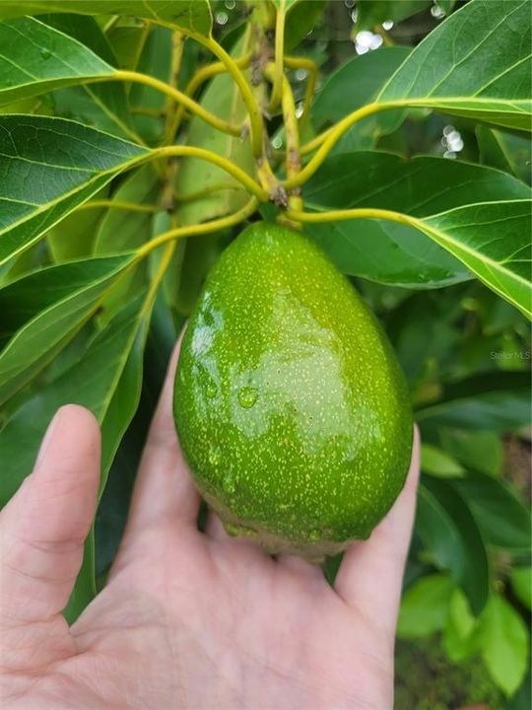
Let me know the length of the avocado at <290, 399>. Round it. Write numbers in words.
Twelve centimetres.

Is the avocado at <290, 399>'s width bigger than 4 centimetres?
Yep.

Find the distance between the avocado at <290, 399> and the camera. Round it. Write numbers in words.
Thirty-four centimetres.

